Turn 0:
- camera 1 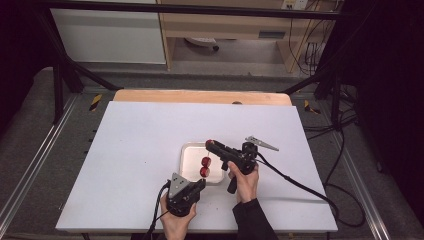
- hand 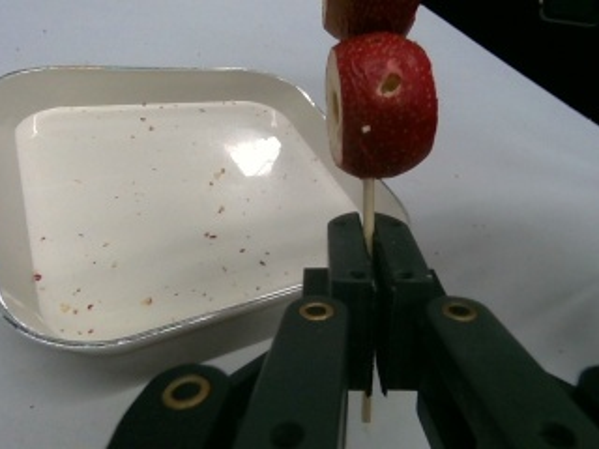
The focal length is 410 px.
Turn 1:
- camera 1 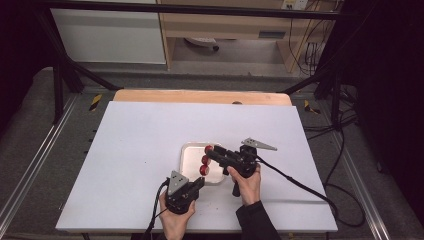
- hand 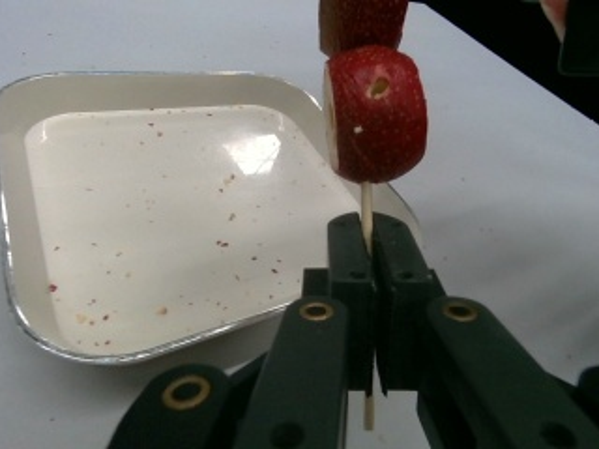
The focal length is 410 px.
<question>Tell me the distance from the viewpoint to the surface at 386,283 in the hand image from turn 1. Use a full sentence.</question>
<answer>From the look of it, the surface at 386,283 in the hand image from turn 1 is 0.078 m from the camera.</answer>
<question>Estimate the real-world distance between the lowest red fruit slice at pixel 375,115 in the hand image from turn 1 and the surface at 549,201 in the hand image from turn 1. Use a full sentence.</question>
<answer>The direct distance between the lowest red fruit slice at pixel 375,115 in the hand image from turn 1 and the surface at 549,201 in the hand image from turn 1 works out to 0.232 m.</answer>
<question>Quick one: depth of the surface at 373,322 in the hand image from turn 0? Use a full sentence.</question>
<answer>The z-distance from the camera to the surface at 373,322 in the hand image from turn 0 is 0.077 m.</answer>
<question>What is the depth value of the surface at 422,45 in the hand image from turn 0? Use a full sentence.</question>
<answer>The surface at 422,45 in the hand image from turn 0 is at a depth of 0.418 m.</answer>
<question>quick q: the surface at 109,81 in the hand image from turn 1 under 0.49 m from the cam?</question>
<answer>Yes</answer>
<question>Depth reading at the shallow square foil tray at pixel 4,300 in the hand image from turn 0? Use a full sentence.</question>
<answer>Seen from the camera, the shallow square foil tray at pixel 4,300 in the hand image from turn 0 lies at a depth of 0.113 m.</answer>
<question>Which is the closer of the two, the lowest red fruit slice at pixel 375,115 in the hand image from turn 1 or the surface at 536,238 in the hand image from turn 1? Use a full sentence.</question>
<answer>Between the lowest red fruit slice at pixel 375,115 in the hand image from turn 1 and the surface at 536,238 in the hand image from turn 1, the lens is nearest to the lowest red fruit slice at pixel 375,115 in the hand image from turn 1.</answer>
